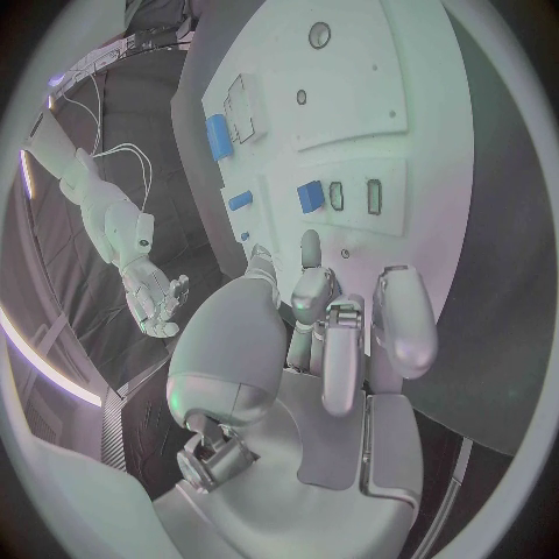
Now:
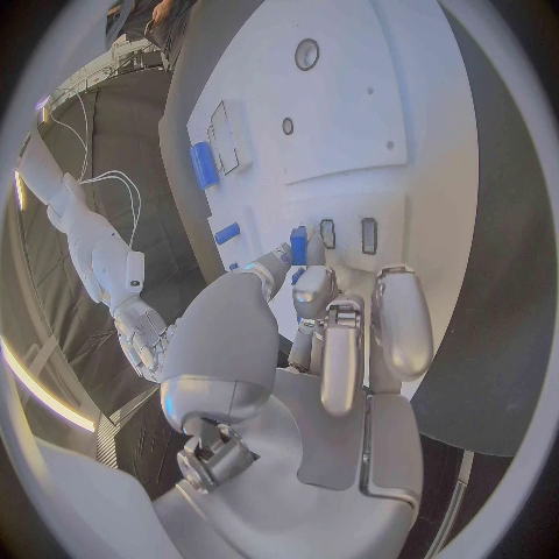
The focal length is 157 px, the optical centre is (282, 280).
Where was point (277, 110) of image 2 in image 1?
[292, 82]
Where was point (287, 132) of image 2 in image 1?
[300, 102]
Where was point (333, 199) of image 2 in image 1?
[341, 163]
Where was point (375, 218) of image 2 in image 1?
[380, 179]
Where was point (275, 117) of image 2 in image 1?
[289, 88]
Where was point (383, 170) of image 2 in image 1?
[387, 137]
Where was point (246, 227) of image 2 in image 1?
[258, 194]
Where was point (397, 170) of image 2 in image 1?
[400, 137]
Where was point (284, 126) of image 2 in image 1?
[298, 97]
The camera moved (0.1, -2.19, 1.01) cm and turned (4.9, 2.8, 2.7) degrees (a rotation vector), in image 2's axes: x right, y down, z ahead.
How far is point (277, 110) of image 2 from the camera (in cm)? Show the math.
In image 1: (292, 82)
Lens distortion: too large to triangulate
Depth ≈ 11.1 cm
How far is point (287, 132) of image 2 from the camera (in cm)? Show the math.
In image 1: (300, 102)
Lens distortion: too large to triangulate
Depth ≈ 11.6 cm
